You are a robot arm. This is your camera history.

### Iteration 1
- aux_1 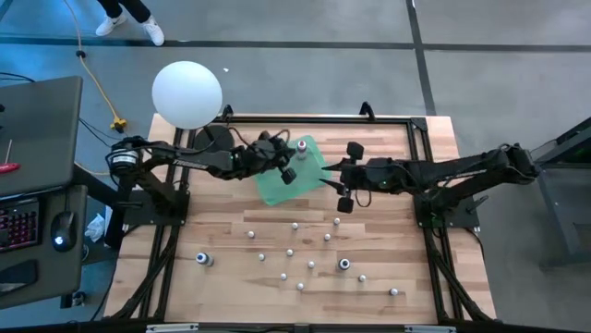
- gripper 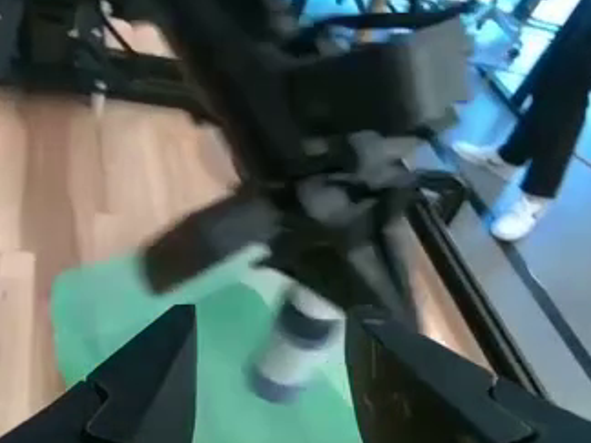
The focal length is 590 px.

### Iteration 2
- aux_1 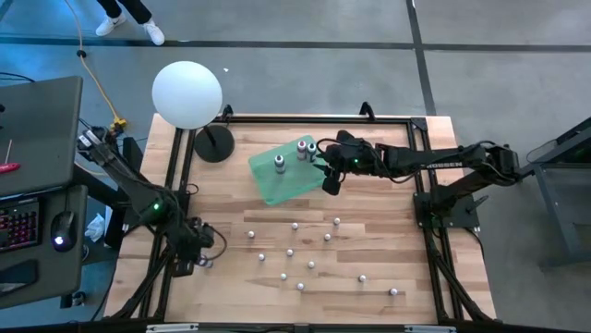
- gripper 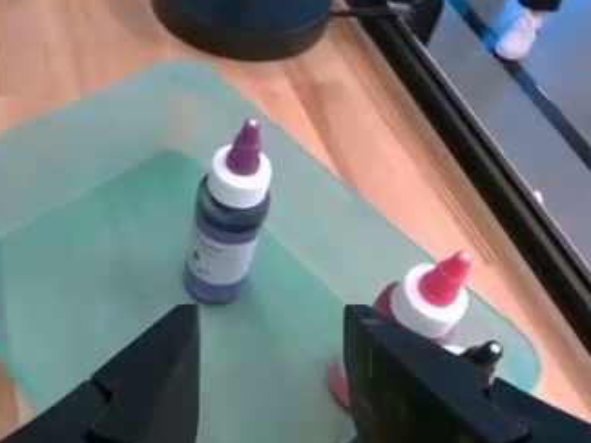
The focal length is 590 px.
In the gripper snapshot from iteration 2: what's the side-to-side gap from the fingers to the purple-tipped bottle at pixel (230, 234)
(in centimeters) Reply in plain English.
Just about 0.6 centimeters to the left.
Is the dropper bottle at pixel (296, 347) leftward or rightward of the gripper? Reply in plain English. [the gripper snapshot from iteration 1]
Confirmed: right.
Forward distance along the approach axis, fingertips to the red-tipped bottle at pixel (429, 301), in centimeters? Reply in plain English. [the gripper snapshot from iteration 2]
11.0 centimeters along the approach axis.
